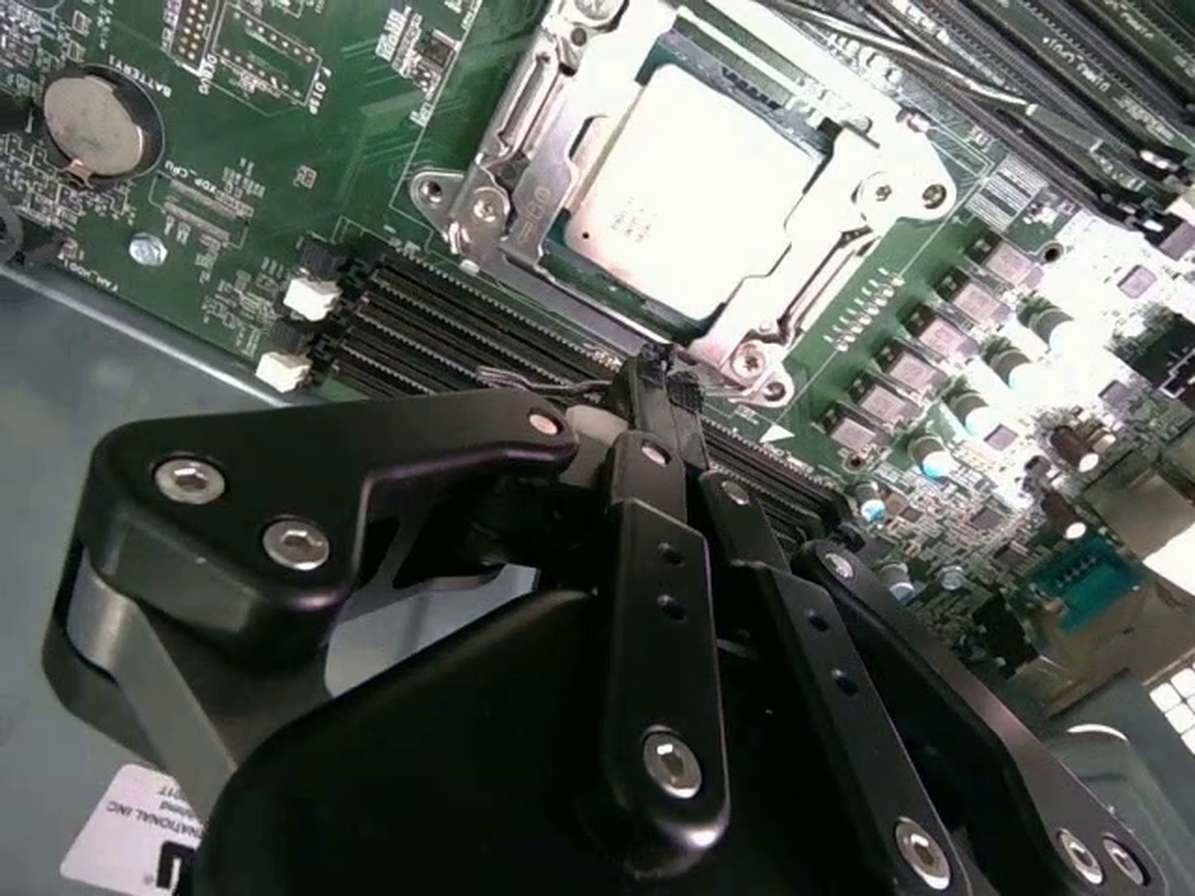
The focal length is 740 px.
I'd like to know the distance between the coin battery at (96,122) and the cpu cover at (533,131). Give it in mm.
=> 91 millimeters
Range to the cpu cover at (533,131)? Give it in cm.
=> 14.9 centimeters
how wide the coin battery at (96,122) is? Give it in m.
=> 0.024 meters
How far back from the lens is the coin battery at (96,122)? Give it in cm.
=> 15.1 centimeters
